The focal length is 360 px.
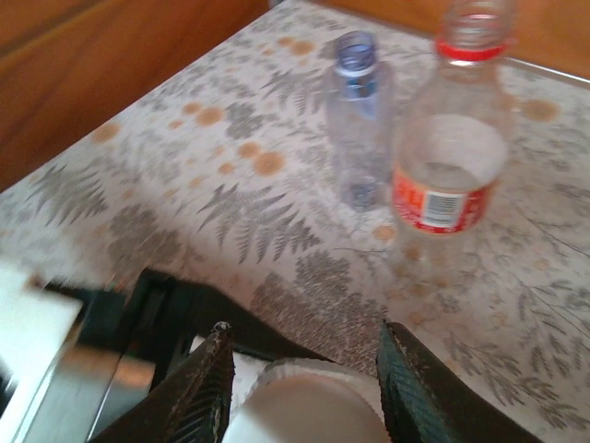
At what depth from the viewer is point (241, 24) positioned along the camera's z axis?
730mm

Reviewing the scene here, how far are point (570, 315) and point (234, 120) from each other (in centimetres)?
44.8

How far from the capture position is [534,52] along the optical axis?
487 millimetres

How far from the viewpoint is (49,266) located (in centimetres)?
43.2

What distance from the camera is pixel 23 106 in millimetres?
548

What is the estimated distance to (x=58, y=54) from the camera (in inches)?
21.44

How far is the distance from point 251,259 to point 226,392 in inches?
11.37

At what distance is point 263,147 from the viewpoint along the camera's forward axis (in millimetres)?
476

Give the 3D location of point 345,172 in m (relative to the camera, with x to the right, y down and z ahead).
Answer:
(0.046, -0.050, 0.339)

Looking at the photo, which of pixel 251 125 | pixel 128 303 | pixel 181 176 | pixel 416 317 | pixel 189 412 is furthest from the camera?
pixel 251 125

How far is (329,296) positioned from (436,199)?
0.171 metres

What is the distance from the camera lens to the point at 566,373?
0.273 meters

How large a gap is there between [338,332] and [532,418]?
15.6cm

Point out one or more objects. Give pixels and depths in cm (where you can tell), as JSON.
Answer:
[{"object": "bluish bottle", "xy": [359, 121], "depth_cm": 28.7}, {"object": "red-and-white labelled bottle", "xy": [452, 149], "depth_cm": 18.5}, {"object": "white cap", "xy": [304, 410]}]

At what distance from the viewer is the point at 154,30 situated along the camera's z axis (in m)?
0.622

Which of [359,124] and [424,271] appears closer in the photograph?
[359,124]

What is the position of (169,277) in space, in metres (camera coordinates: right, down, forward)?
(-0.058, 0.024, 0.164)

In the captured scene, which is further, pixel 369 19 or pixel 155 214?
pixel 369 19
